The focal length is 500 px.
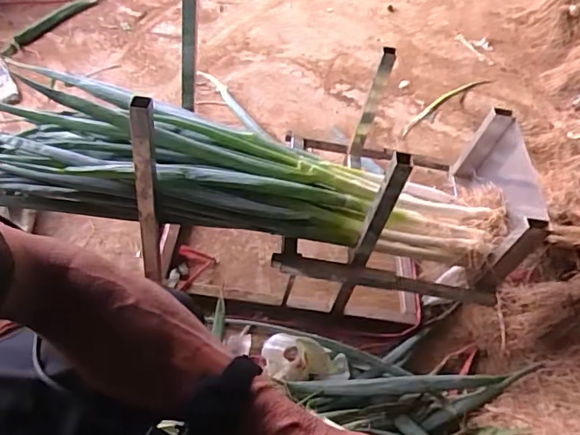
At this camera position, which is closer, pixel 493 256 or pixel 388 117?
pixel 493 256

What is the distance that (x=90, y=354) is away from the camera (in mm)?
370

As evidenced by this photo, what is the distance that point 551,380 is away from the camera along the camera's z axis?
3.039ft

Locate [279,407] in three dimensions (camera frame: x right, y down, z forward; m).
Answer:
(-0.008, 0.135, 0.352)

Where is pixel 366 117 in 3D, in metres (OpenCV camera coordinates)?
(0.167, -0.218, 1.098)

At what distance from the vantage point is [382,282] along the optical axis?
0.859m

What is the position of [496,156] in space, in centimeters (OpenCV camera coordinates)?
(43.1, -12.9, 106.4)

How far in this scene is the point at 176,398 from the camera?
37.1cm

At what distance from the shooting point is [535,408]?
2.704 ft

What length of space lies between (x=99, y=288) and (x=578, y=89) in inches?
66.13

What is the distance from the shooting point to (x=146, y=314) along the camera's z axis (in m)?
0.365

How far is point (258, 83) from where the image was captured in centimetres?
150.4

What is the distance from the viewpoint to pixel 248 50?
5.257ft

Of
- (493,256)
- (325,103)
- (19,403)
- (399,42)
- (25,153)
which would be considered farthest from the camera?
(399,42)

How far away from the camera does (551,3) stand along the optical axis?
1940 millimetres

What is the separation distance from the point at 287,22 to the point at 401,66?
16.83 inches

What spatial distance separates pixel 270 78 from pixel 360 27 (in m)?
0.469

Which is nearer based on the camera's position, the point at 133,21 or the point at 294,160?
the point at 294,160

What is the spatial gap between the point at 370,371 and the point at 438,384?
0.386 ft

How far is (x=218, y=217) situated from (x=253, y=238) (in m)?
0.299

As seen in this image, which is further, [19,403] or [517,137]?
[517,137]

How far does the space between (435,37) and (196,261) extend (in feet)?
4.326

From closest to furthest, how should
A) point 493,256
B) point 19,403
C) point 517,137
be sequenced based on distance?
point 19,403 → point 493,256 → point 517,137
